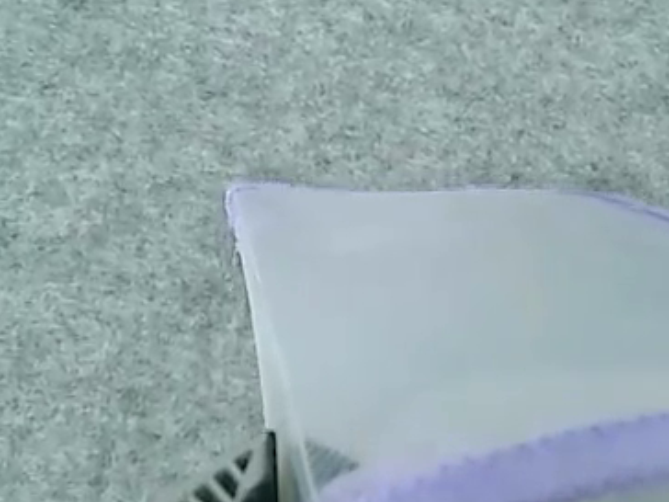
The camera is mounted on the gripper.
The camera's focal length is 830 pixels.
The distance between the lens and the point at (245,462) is 131 mm.
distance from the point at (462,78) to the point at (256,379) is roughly 138 mm
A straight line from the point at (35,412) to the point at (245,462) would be 159 mm long.
